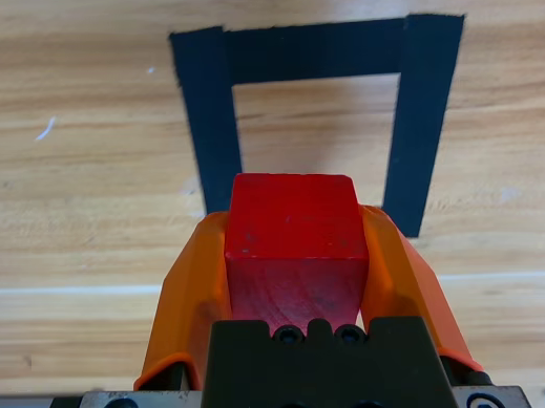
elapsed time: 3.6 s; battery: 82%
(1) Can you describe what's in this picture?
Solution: A gripper with orange fingers is around a red block above a light wooden surface marked with dark strips of tape.
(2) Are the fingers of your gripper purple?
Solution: No, the gripper's fingers are orange.
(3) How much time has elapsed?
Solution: 3.6 s
(4) From where this photo was taken, how far away is the tape rectangle @ column 419, row 114?
Solution: It's 16.3 cm away.
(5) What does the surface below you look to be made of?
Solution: It looks like wood, with a visible grain.
